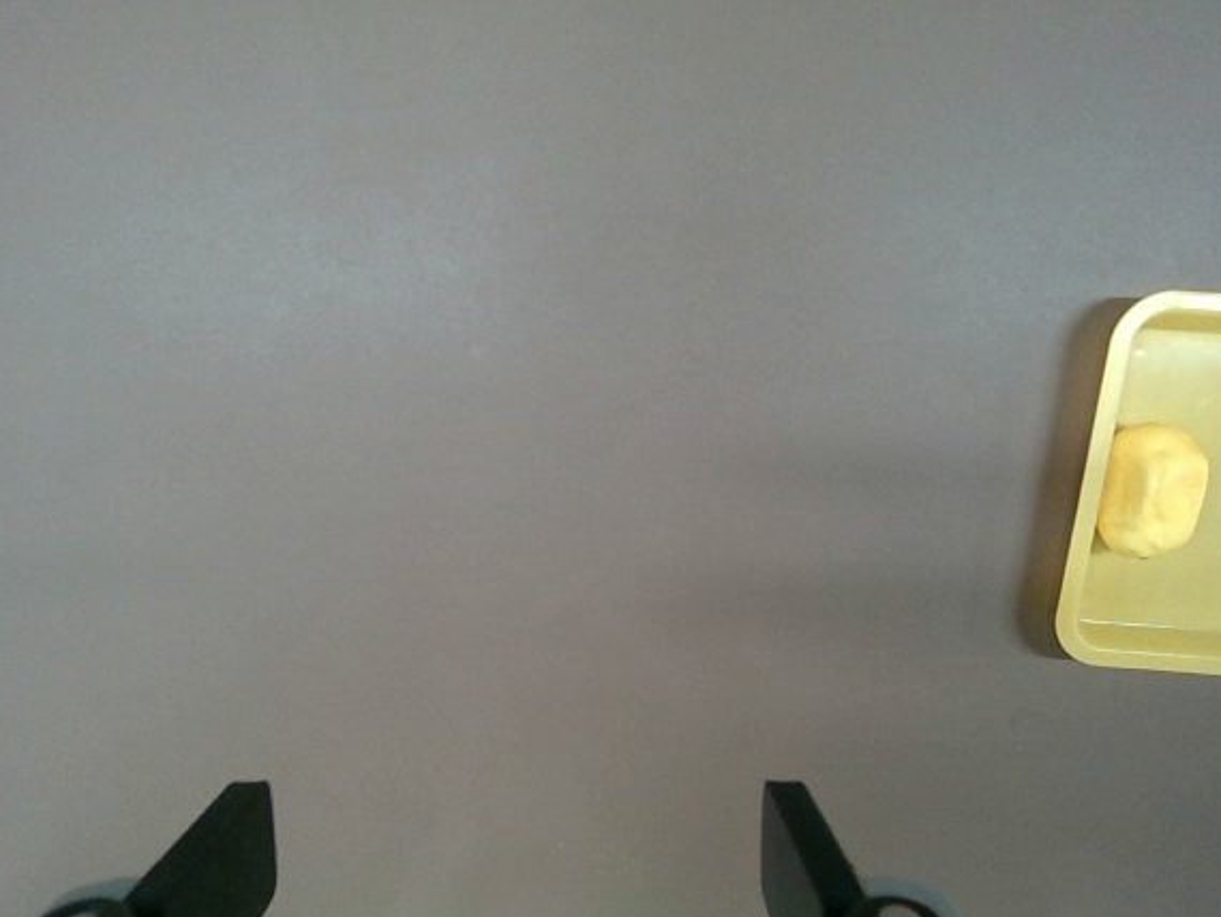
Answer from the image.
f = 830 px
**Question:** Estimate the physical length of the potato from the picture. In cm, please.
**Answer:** 9.0 cm

